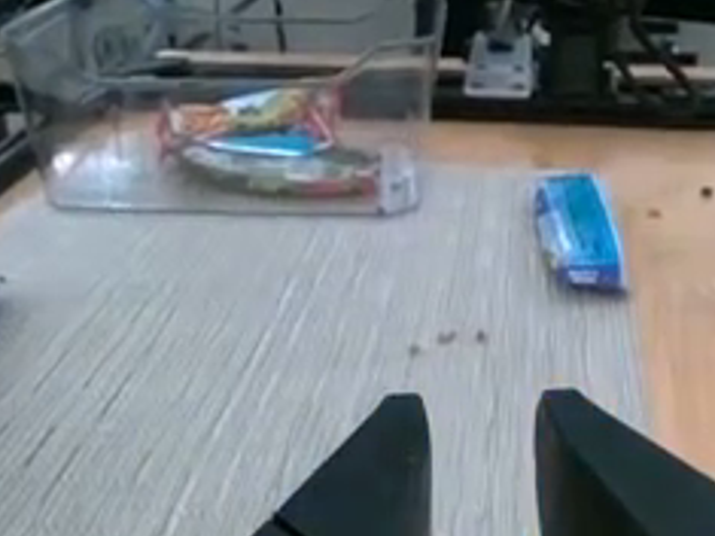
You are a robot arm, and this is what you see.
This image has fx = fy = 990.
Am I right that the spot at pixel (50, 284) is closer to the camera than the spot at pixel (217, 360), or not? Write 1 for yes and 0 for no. 0
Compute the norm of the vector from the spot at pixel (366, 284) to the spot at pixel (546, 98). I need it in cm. The distance is about 30.2 cm.
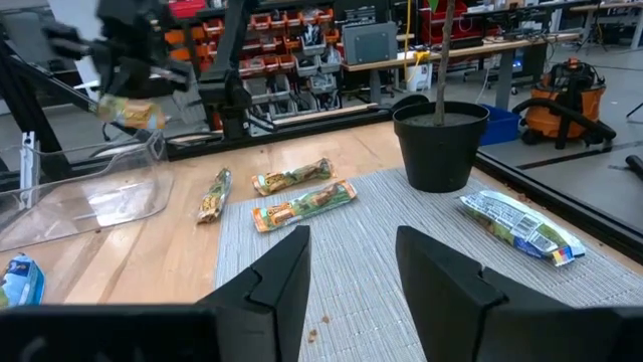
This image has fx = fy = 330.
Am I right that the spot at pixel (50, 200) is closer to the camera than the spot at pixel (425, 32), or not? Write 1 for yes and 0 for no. 1
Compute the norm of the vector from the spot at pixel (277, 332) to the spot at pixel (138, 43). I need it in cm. The distance is about 51.0 cm.
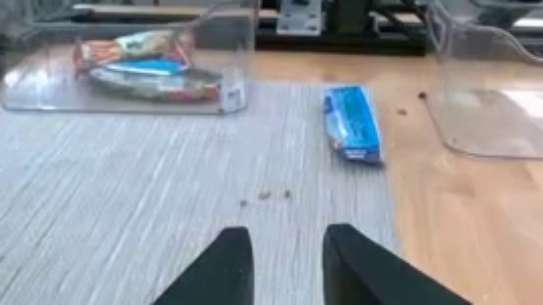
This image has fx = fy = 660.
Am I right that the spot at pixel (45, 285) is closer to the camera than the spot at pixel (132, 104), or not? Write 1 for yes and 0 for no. 1
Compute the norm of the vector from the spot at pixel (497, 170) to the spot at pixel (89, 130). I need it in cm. The distance is about 32.6 cm.
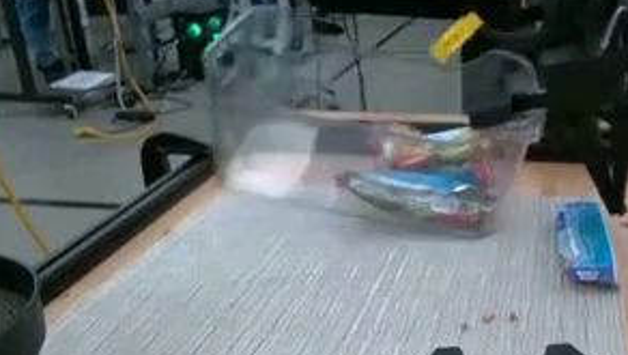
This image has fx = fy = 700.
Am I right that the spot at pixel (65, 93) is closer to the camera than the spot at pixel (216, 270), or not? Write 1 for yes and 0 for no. 0
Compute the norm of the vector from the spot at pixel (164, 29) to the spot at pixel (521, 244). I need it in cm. The distance is about 391.5 cm.
